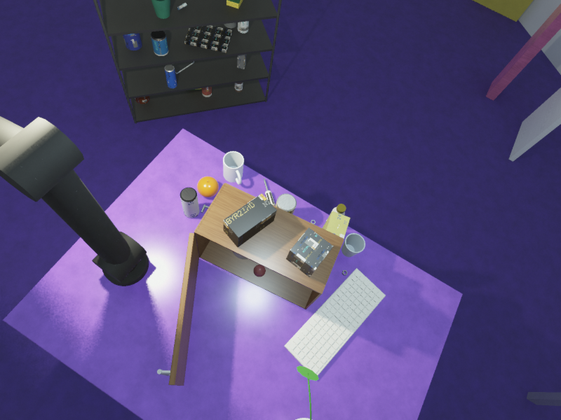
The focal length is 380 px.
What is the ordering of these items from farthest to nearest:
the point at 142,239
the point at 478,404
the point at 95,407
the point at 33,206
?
the point at 33,206 → the point at 478,404 → the point at 95,407 → the point at 142,239

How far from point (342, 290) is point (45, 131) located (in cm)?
94.5

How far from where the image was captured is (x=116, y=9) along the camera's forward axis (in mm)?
1794

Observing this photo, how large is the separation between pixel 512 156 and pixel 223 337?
2315 millimetres

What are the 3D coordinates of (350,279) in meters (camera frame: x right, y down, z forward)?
(0.236, 0.234, 1.275)

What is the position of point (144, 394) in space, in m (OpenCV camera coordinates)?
(-0.381, 0.519, 1.069)

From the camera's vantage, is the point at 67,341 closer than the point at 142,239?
Yes

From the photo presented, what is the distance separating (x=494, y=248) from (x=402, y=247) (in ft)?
1.872

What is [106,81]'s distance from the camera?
7.855 feet

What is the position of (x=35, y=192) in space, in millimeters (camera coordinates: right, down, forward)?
(-421, -31, 654)

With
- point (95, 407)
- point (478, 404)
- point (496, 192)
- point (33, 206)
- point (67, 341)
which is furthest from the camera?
point (496, 192)

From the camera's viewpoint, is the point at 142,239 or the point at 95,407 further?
the point at 95,407

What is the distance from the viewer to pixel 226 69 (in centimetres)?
227.5

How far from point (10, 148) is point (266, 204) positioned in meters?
0.579

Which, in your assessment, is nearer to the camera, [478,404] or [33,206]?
[478,404]

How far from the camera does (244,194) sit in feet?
3.681

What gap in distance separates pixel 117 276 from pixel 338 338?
0.688 meters

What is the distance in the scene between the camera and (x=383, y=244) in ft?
7.118

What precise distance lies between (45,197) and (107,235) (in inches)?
8.98

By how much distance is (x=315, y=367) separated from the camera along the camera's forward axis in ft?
3.752

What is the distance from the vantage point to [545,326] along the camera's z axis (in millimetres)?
2089

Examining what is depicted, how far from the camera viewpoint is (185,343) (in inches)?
41.11

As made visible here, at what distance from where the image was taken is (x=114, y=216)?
1277 millimetres
